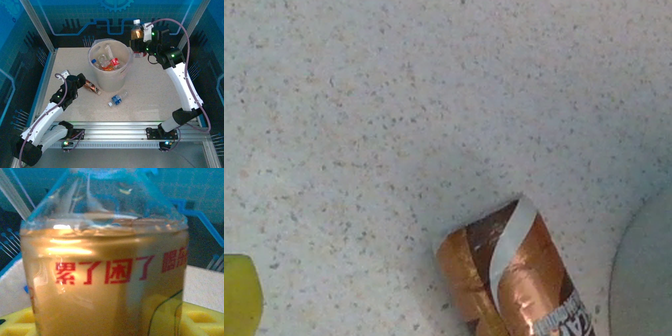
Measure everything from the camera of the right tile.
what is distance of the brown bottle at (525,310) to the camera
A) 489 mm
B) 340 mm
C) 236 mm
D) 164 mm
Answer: C
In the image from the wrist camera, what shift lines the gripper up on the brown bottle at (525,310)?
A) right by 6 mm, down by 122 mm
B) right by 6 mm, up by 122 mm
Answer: A
